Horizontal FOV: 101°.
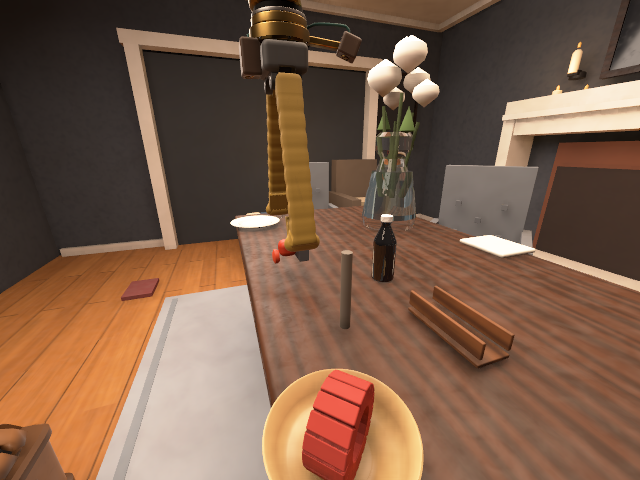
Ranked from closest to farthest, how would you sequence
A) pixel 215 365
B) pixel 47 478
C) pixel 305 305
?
1. pixel 305 305
2. pixel 47 478
3. pixel 215 365

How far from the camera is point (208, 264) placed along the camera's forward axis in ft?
9.426

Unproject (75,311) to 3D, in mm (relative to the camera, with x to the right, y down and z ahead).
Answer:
(-1879, 549, 2039)

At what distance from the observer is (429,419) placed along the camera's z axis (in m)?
0.394

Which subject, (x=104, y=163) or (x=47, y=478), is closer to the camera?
(x=47, y=478)

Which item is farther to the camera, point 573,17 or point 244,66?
point 573,17

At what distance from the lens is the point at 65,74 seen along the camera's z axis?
2705 mm

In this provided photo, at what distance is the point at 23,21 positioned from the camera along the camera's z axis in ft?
8.216

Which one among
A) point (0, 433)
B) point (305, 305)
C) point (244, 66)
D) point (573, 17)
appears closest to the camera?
point (244, 66)

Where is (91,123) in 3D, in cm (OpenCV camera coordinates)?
(-248.4, -126.7, 288.5)

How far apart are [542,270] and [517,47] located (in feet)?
11.189

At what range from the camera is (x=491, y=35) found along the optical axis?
3226 millimetres

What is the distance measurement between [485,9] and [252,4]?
4.463 metres

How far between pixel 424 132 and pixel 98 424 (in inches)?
189.78

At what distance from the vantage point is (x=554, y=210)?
8.810 feet

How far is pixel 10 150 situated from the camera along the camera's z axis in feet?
8.524

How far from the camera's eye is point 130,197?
3.208 metres

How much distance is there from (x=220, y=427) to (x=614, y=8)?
13.631 feet

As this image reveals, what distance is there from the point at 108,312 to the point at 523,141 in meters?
4.185

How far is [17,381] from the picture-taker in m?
1.418

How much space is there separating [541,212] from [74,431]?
396.9cm

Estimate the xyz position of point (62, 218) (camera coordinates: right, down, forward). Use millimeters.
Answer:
(-2959, -247, 3049)

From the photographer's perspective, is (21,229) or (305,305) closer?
(305,305)
